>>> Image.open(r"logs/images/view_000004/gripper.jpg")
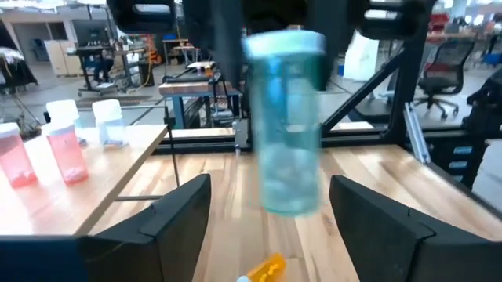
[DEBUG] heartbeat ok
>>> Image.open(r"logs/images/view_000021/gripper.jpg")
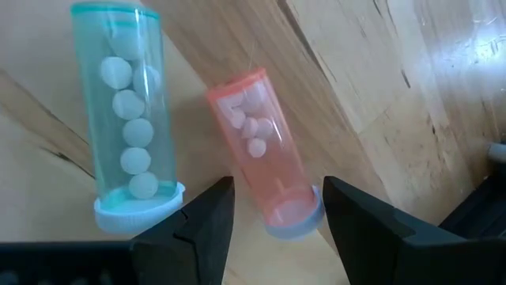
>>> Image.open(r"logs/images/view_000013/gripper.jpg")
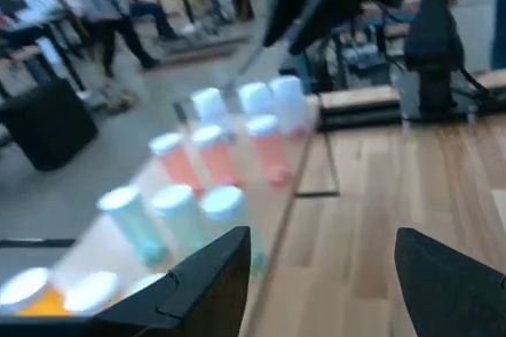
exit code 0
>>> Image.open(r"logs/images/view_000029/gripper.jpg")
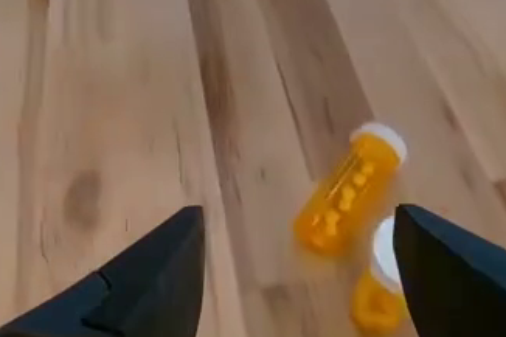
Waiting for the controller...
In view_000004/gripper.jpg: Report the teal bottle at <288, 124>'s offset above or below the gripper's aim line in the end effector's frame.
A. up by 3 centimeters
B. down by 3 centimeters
A
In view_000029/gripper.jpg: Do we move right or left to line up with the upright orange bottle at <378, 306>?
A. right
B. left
A
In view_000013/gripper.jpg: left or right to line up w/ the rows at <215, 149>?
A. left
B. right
A
